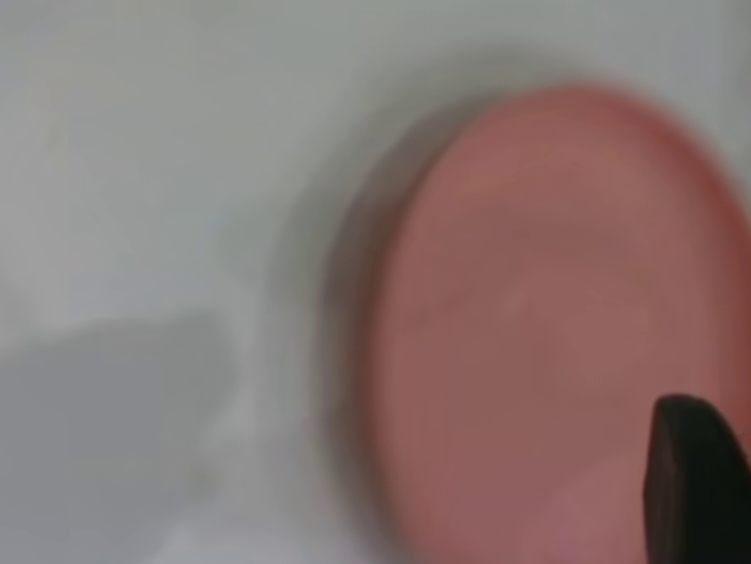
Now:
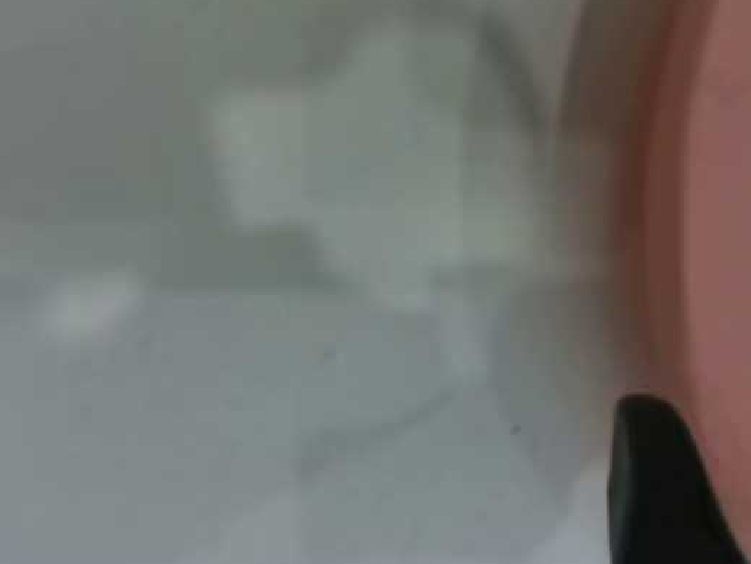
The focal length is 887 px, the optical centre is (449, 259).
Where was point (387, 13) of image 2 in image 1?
[205, 288]
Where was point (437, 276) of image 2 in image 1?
[242, 449]
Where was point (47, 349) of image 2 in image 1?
out of view
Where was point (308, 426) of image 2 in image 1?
[157, 558]
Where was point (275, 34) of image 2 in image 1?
[135, 307]
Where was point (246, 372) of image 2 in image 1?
[116, 523]
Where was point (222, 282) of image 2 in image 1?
[101, 464]
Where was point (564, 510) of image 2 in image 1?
out of view
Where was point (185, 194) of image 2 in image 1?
[78, 409]
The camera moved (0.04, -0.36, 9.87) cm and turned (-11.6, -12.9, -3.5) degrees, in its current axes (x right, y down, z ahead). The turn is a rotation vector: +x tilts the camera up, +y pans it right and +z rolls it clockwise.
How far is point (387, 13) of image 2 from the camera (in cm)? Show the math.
In image 1: (205, 288)
Lens distortion: small
With the camera's turn undone = (205, 288) rotated by (11.6, 12.9, 3.5) degrees = (413, 100)
Disparity in y = 100 - 13 = 87 px
Pixels from centre = 100 - 259 = -159 px
Depth = (focal length * move down - pixels from centre * move ahead) / disparity = (887 * (-0.36) - (-159) * 9.87) / 87 = (-319.32 - (-1569.33)) / 87 = 1250.01 / 87 = 14.4 cm
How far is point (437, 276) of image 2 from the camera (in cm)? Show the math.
In image 1: (242, 449)
Lens distortion: small
With the camera's turn undone = (242, 449) rotated by (11.6, 12.9, 3.5) degrees = (443, 257)
Disparity in y = 257 - 276 = -19 px
Pixels from centre = 257 - 259 = -2 px
Depth = (focal length * move down - pixels from centre * move ahead) / disparity = (887 * (-0.36) - (-2) * 9.87) / (-19) = (-319.32 - (-19.74)) / (-19) = -299.58 / (-19) = 15.8 cm
